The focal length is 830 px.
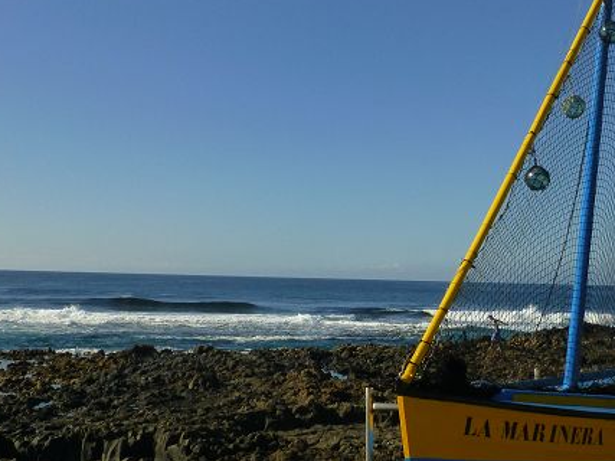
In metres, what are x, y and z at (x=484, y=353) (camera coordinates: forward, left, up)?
(6.67, -1.45, -1.01)

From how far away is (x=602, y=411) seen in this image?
492 centimetres

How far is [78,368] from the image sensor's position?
23.0 metres

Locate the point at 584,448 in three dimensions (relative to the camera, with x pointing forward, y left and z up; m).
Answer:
(4.79, -1.64, -1.30)

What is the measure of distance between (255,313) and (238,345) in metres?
25.4

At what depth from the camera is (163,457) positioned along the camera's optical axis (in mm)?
10864

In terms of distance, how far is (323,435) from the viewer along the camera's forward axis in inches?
460

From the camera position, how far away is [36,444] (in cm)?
1167

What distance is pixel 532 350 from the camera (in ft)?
23.6

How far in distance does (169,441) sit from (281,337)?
26567 millimetres

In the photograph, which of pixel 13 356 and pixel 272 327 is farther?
pixel 272 327

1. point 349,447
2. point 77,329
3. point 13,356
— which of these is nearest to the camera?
point 349,447

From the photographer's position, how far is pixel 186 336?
1475 inches

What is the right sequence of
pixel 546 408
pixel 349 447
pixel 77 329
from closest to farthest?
pixel 546 408 → pixel 349 447 → pixel 77 329

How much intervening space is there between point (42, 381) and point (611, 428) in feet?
59.4

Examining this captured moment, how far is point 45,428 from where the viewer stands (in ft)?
44.2

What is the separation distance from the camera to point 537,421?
4.66 metres

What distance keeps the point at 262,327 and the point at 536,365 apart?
3685 cm

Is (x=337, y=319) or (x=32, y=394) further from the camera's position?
(x=337, y=319)

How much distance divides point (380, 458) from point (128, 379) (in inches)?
450

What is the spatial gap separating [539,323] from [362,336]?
3296cm

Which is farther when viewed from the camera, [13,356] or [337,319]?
[337,319]

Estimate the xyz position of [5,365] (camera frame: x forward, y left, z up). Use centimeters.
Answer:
(2474, 890, -400)
